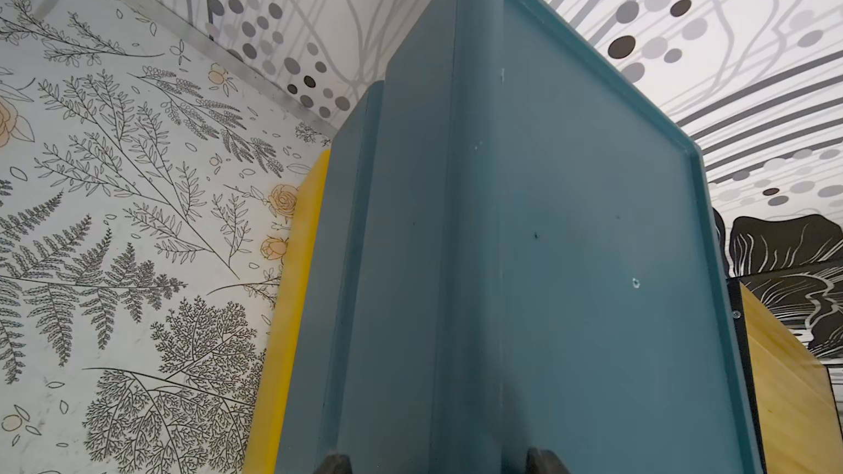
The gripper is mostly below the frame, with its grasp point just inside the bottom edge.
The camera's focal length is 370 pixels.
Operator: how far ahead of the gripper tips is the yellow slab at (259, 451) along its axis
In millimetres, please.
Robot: 80
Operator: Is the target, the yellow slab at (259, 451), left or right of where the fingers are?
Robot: left
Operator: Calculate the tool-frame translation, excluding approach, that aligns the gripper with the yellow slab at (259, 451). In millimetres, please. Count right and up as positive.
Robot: -100, -102
